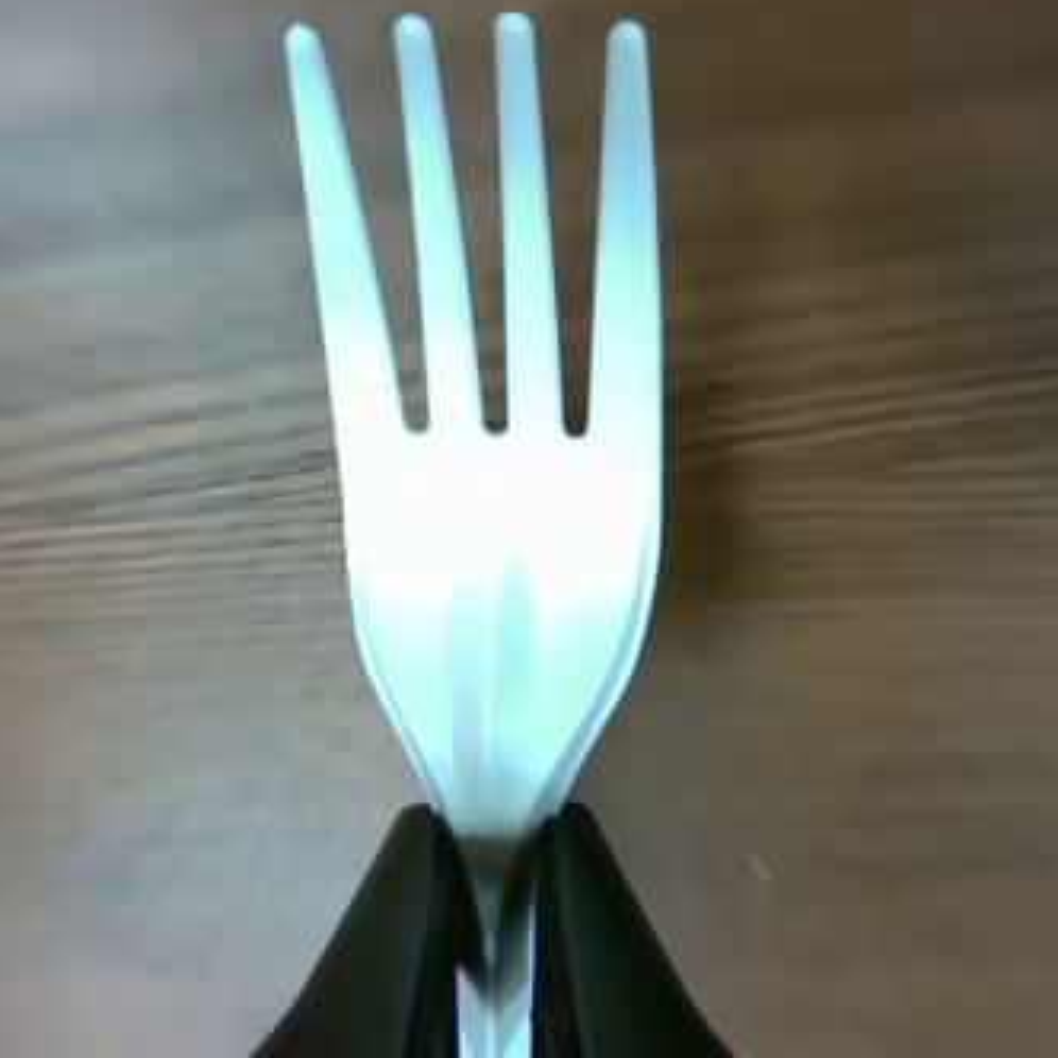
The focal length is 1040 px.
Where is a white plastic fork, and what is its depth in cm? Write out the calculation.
Location: (498, 521)
Opposite edges: (348, 546), (662, 518)
Span in the image = sqrt((662 - 348)^2 + (546 - 518)^2) = 315 px
Actual span: about 3.5 cm
Depth = focal length * actual span / span in the image = 1040 * 3.5 / 315 = 11.6 cm
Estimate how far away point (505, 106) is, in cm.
10.4
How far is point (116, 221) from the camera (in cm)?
11.1
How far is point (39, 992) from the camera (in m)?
0.139
